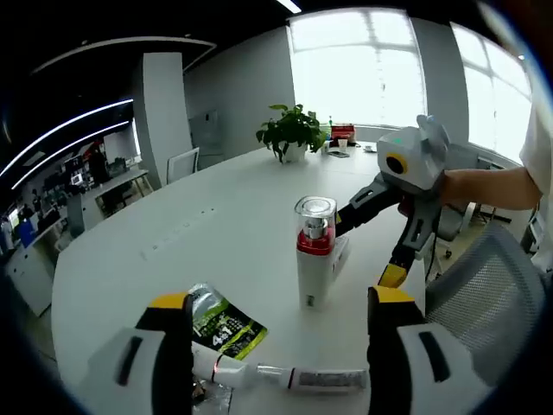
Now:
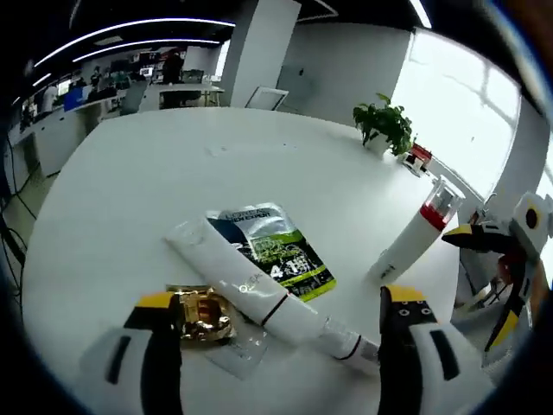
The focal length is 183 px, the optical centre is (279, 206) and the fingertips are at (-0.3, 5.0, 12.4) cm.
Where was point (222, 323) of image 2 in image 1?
[194, 386]
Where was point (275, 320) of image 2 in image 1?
[217, 378]
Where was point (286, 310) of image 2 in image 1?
[222, 369]
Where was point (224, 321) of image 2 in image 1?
[194, 385]
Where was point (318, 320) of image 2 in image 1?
[250, 369]
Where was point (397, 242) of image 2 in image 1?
[300, 276]
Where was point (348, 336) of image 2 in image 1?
[281, 373]
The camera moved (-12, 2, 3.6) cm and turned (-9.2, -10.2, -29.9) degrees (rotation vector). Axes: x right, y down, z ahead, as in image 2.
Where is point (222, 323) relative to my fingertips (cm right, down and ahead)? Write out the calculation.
In image 1: (194, 386)
Lens distortion: too large to triangulate
Depth by eye: about 13.0 cm
Right of the camera: about -5.0 cm
Down from the camera: about 10.2 cm
Offset = (right, down, depth) - fingertips = (-5.0, 10.2, 13.0) - (-0.3, 5.0, 12.4) = (-4.7, 5.2, 0.6) cm
Is that point where the fingertips would close? no
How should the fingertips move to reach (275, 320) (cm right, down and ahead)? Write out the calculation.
In image 1: (217, 378)
Lens distortion: too large to triangulate
Depth by eye: about 13.1 cm
Right of the camera: about -0.4 cm
Down from the camera: about 9.4 cm
Offset = (right, down, depth) - fingertips = (-0.4, 9.4, 13.1) - (-0.3, 5.0, 12.4) = (-0.1, 4.4, 0.7) cm
Is that point where the fingertips would close? no
